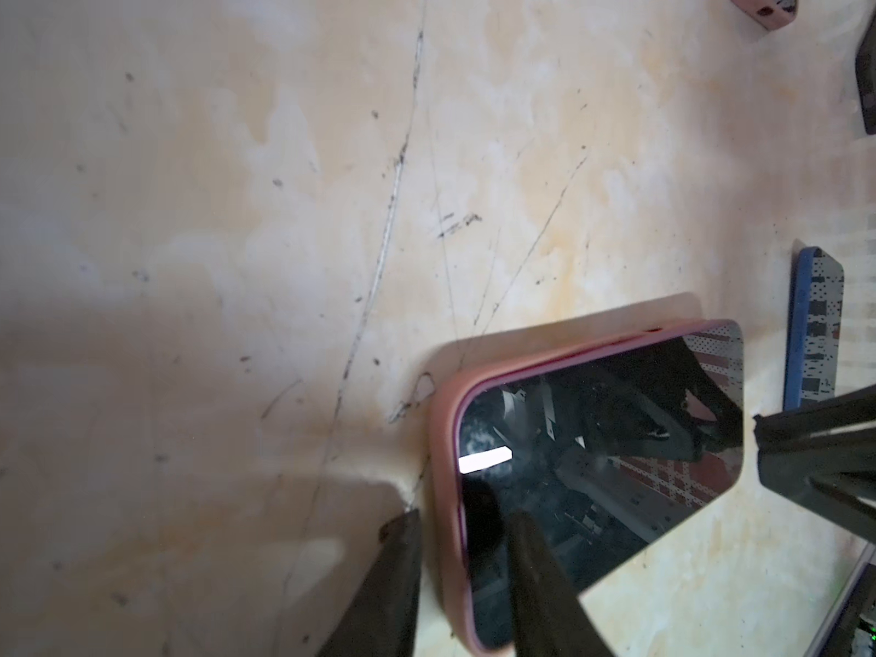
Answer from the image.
What's the distance from the claw tips to the pink phone case at (446, 450)? -> The pink phone case at (446, 450) sits 21 mm from the gripper's fingertips.
What's the distance from the claw tips to the blue-edged phone at (815, 329)? -> The blue-edged phone at (815, 329) sits 282 mm from the gripper's fingertips.
